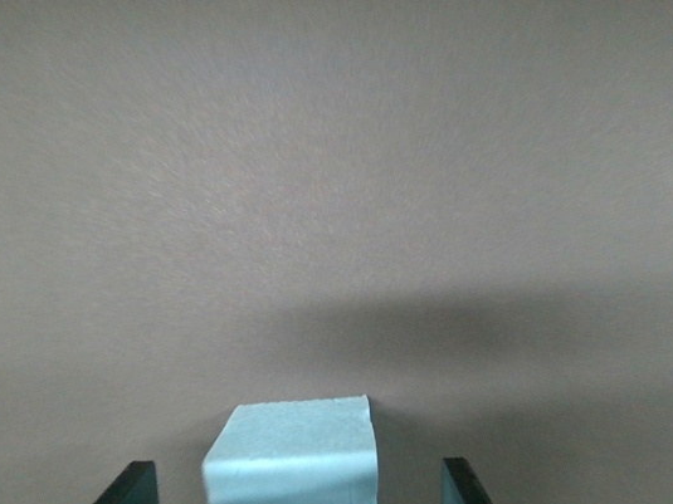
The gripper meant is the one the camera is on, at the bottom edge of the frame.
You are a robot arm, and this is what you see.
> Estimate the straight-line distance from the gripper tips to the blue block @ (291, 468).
16 mm
